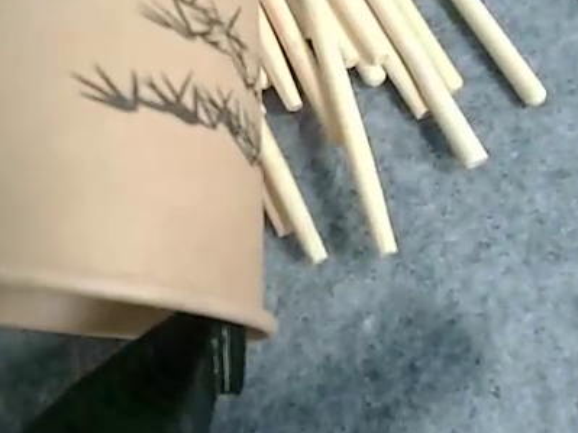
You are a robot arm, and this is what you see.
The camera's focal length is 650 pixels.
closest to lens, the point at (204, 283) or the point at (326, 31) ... The point at (204, 283).
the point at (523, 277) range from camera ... 0.148 m.
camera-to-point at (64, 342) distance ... 0.151 m.
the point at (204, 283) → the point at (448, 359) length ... 0.074 m.
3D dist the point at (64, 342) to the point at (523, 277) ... 0.105 m.
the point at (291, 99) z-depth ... 0.157 m.
